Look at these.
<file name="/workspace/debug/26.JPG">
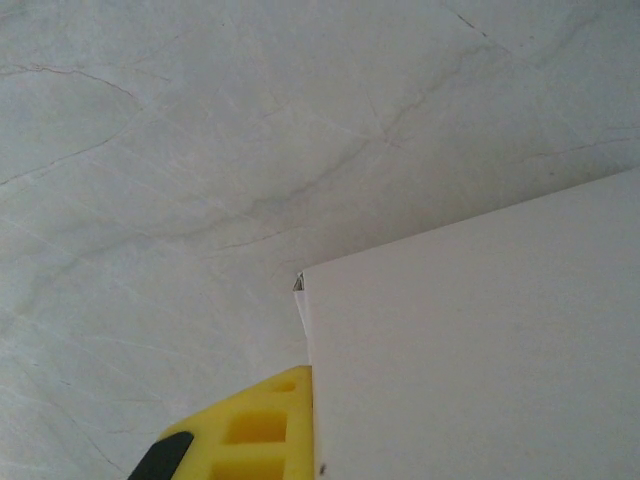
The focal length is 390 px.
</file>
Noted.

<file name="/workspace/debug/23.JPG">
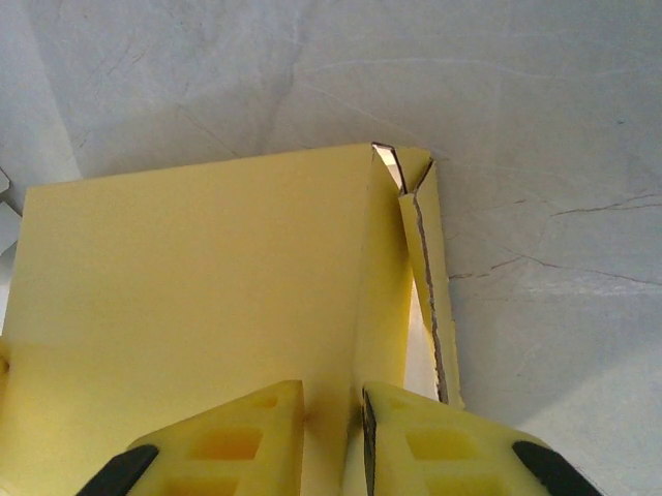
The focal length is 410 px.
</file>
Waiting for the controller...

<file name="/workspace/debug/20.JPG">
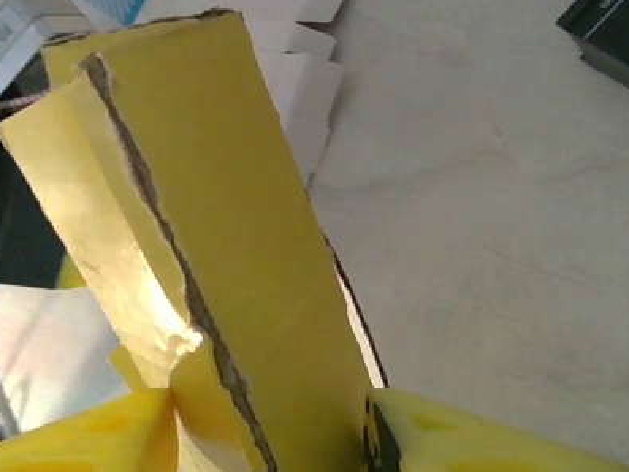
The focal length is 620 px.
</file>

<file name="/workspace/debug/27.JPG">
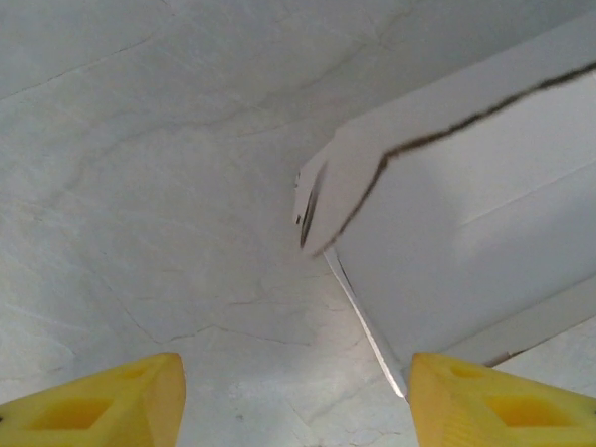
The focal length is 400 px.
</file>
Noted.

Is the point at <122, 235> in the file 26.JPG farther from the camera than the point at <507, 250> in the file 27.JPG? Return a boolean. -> false
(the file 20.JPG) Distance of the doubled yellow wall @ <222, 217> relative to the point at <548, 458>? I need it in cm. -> 4.6
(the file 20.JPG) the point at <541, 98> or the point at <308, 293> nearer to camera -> point at <308, 293>
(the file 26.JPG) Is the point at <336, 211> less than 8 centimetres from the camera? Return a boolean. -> false
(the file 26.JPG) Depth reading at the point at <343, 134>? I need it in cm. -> 19.0
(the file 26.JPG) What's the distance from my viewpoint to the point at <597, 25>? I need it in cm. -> 19.5
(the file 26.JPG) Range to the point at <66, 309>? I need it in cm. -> 18.7
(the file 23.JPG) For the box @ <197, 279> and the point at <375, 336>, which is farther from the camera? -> box @ <197, 279>
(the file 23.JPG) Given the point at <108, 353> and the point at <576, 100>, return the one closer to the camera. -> point at <576, 100>
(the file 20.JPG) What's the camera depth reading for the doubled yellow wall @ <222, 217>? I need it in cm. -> 7.7
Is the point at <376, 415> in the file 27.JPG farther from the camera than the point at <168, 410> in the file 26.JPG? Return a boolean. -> true
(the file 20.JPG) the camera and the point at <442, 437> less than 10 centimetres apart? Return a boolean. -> true
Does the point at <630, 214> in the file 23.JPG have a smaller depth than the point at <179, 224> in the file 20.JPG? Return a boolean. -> false
